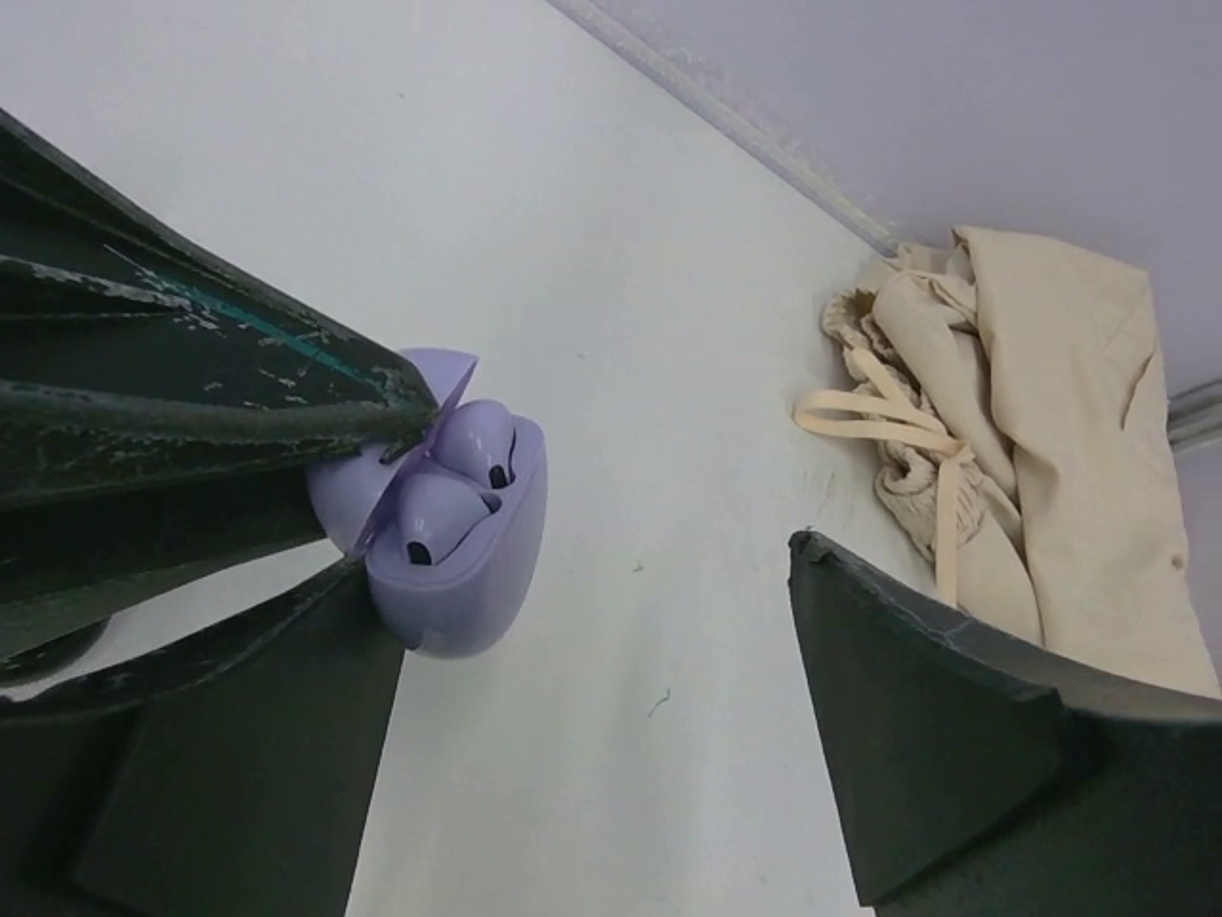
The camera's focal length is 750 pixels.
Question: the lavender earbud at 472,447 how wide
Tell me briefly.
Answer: Maybe 1.2 centimeters.

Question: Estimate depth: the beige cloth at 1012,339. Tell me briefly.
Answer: About 45.6 centimeters from the camera.

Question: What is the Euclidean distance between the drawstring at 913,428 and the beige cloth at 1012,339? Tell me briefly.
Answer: Just about 10.1 centimeters.

